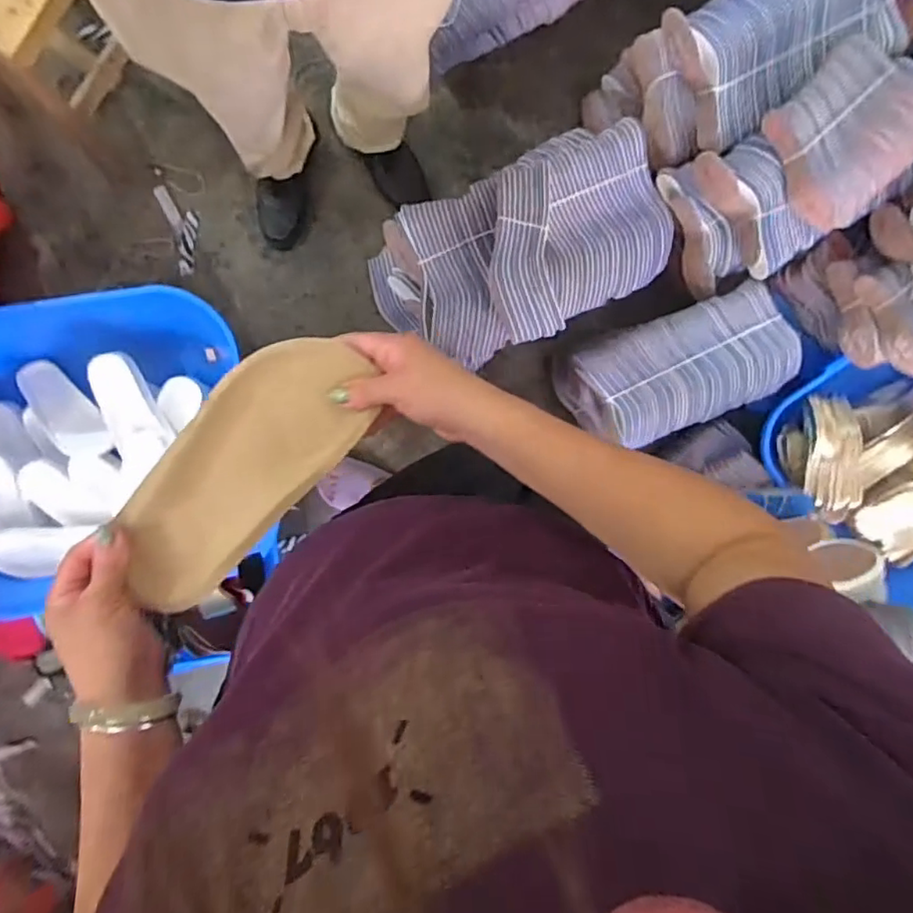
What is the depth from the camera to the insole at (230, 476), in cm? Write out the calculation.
Opposite edges: (356, 350), (128, 586)
True size parallel to the image plane ≈ 24.8 cm
Apparent size = √((356 − 128)² + (586 − 350)²) = 328 px
Focal length ≈ 600 px
Depth = focal length × true size ÷ apparent size = 600 × 24.8 ÷ 328 = 45.4 cm
